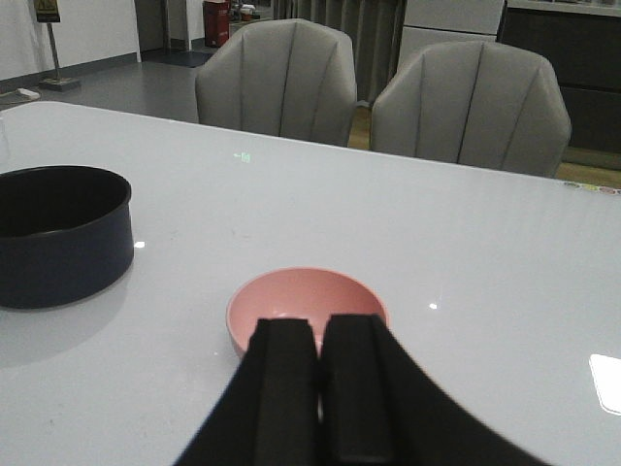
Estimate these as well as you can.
Tell me the distance between the point at (x=134, y=128) and the point at (x=41, y=121).
Options: 0.279 meters | 0.188 meters
0.188 meters
Need depth of the point at (x=419, y=284) from the camera.
Options: 0.547 meters | 0.297 meters | 1.008 meters | 1.856 meters
0.547 meters
From where this photo was taken, how far away is the point at (x=15, y=294)?
Options: 0.464 meters | 0.311 meters | 0.208 meters
0.464 meters
Could you estimate how far the point at (x=41, y=121) is from the camera?
Options: 1.655 meters | 0.974 meters | 0.338 meters | 0.574 meters
0.974 meters
Which is nearer to the camera, would you say: the point at (x=134, y=128) or the point at (x=314, y=175)?
Options: the point at (x=314, y=175) | the point at (x=134, y=128)
the point at (x=314, y=175)
distance camera the point at (x=582, y=242)
Options: 0.303 meters | 0.658 meters
0.658 meters
how far away is the point at (x=424, y=415) from the camera in this shot
Options: 0.296 meters | 0.037 meters | 0.074 meters | 0.148 meters
0.074 meters
